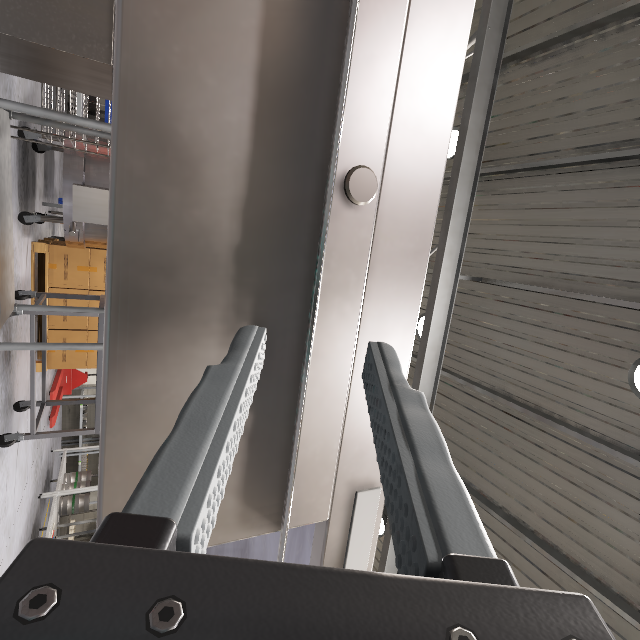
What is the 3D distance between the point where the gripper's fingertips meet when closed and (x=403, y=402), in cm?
5.5

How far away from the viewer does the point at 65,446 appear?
7624 mm

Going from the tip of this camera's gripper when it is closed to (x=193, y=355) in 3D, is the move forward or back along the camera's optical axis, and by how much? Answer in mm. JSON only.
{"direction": "forward", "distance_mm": 44}

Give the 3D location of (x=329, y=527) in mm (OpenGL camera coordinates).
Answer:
(8, -170, -329)

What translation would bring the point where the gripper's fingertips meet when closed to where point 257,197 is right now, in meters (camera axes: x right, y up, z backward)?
(-0.031, 0.077, -0.041)

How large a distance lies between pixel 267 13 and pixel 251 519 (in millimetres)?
279

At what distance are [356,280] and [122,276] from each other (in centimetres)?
13.0

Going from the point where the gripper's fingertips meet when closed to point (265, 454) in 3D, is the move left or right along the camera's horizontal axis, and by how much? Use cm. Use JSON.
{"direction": "left", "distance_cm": 3.1}

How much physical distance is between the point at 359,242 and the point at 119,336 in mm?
141

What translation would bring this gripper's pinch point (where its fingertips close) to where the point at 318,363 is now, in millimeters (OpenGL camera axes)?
(1, -14, -81)

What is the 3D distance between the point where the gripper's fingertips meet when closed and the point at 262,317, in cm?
6.6

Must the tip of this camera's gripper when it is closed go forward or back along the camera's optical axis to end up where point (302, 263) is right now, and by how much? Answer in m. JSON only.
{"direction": "forward", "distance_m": 0.061}

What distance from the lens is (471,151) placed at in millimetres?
4877

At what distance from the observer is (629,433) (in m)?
3.99

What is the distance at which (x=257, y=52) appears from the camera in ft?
0.63

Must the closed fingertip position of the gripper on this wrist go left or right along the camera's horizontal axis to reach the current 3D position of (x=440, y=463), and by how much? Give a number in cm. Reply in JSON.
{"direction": "right", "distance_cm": 3.1}

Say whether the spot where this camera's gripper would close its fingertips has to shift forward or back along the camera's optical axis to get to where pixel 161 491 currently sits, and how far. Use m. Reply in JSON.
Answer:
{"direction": "back", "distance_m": 0.090}

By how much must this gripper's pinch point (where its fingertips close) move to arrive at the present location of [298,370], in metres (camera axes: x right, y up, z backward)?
(-0.011, -0.017, -0.075)

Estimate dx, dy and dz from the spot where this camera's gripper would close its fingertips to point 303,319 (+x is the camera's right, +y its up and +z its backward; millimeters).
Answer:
(-8, 14, -69)

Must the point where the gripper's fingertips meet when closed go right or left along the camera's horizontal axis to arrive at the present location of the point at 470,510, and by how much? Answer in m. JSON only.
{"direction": "right", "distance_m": 0.034}
